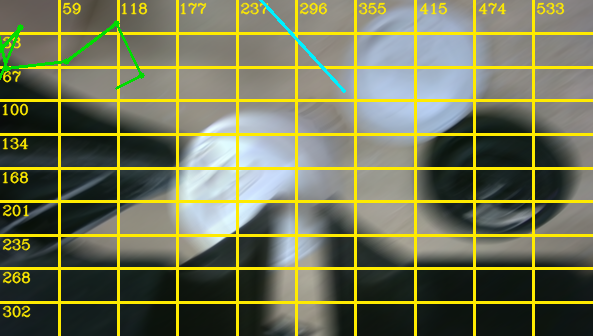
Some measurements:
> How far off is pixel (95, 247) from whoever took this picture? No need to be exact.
About 408 mm.
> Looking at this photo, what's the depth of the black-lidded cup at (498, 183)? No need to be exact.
About 199 mm.
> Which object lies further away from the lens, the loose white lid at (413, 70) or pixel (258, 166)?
The loose white lid at (413, 70).
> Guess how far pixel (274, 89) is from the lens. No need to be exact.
About 256 mm.
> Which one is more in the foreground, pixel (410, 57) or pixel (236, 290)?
Pixel (236, 290).
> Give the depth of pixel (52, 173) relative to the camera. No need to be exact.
About 135 mm.
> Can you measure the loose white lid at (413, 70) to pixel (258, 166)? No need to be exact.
About 142 mm.
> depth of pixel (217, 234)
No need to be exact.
About 168 mm.
